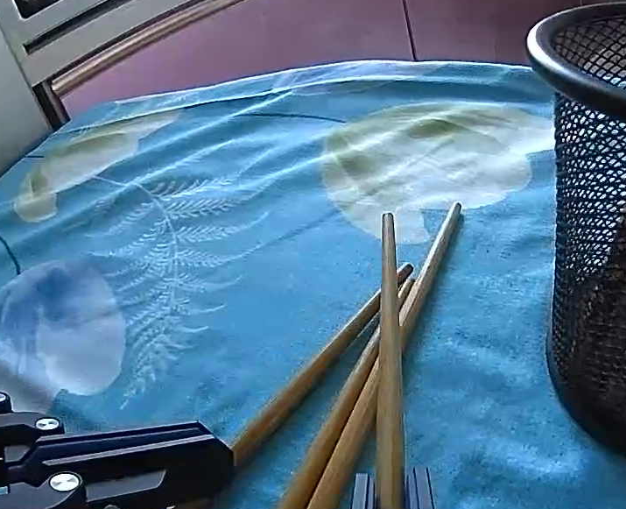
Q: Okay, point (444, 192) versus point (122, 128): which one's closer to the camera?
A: point (444, 192)
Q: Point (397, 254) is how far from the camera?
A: 210 millimeters
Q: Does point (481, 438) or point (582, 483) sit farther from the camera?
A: point (481, 438)
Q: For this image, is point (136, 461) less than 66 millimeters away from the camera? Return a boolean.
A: false
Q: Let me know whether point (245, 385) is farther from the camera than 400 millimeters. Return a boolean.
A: false
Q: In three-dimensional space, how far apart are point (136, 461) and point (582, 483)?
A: 116 millimeters
